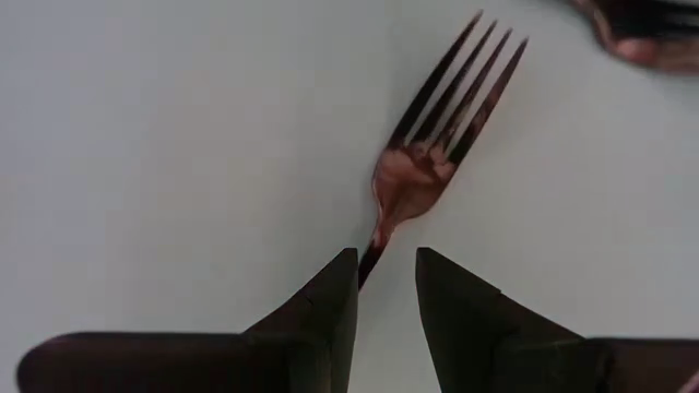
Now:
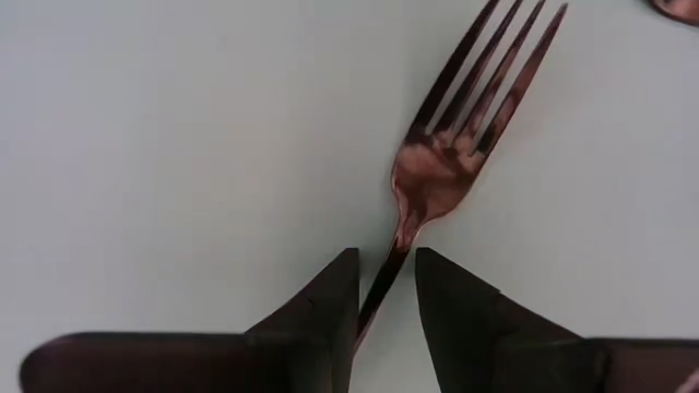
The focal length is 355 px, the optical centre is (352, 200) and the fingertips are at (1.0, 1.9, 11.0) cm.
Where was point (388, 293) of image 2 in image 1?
[367, 285]
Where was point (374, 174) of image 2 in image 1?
[357, 176]
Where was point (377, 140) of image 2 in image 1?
[361, 145]
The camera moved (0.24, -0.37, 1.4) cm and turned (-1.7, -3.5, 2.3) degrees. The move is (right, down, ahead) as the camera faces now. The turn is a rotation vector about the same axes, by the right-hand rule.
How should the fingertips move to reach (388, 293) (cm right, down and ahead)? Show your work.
Match in image 1: (367, 285)
Lens distortion: small
With the camera's turn undone = (367, 285) rotated by (1.7, 3.5, -2.3) degrees = (392, 273)
Disparity in y = 273 - 293 = -20 px
Pixels from centre = 273 - 200 = 73 px
Depth = (focal length × move down - pixels from centre × move ahead) / disparity = (355 × (-0.37) - 73 × 1.4) / (-20) = (-131.35 - 102.2) / (-20) = -233.55 / (-20) = 11.7 cm
Right of the camera = (x - centre x) × depth / focal length = (388 - 352) × 11.7 / 355 = 1.2 cm
Down from the camera = (y - centre y) × depth / focal length = (293 - 200) × 11.7 / 355 = 3.1 cm
Offset = (right, down, depth) - fingertips = (1.2, 3.1, 11.7) - (1.0, 1.9, 11.0) = (0.2, 1.2, 0.7) cm
If I closed now, would that point be between the fingertips? maybe
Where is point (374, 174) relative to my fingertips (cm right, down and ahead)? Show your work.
Match in image 1: (357, 176)
Lens distortion: small
With the camera's turn undone = (357, 176) rotated by (1.7, 3.5, -2.3) degrees = (378, 165)
Disparity in y = 165 - 174 = -9 px, too small to triangulate
Depth by eye ≈ 11.2 cm
Right of the camera = (x - centre x) × depth / focal length = (374 - 352) × 11.2 / 355 = 0.7 cm
Down from the camera = (y - centre y) × depth / focal length = (174 - 200) × 11.2 / 355 = -0.8 cm
Offset = (right, down, depth) - fingertips = (0.7, -0.8, 11.2) - (1.0, 1.9, 11.0) = (-0.3, -2.7, 0.2) cm
If I closed now, would that point be between the fingertips? no
